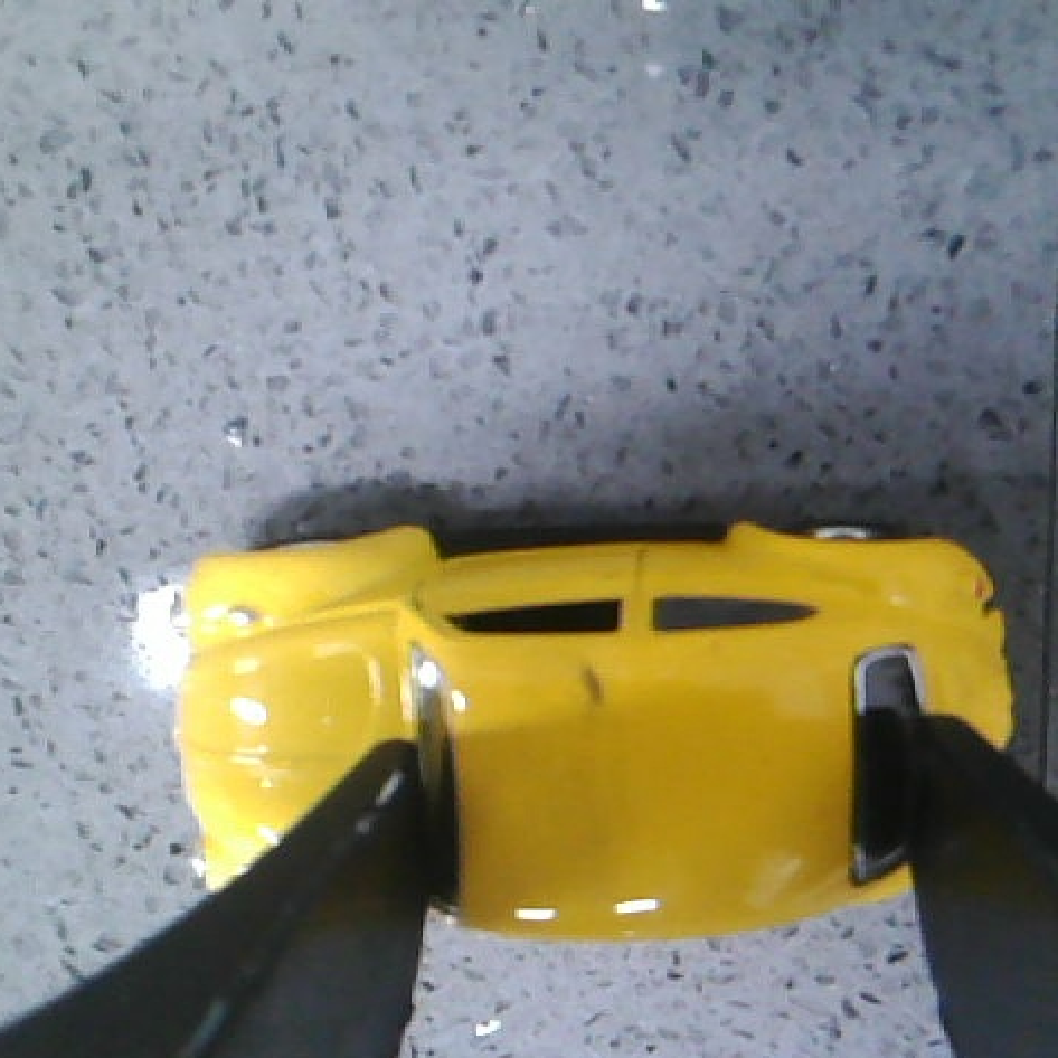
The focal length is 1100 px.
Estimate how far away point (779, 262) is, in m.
0.145
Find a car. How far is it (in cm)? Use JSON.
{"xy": [658, 728], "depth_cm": 11.4}
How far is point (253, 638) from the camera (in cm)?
13.0
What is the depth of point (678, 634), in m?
0.117
